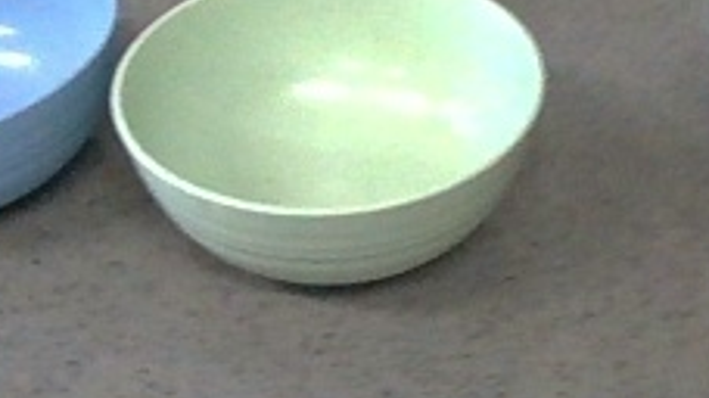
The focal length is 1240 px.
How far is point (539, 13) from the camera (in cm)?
50.4
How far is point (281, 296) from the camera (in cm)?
38.1
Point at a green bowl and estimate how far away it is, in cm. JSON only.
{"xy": [321, 116], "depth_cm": 43.5}
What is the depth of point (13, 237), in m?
0.405
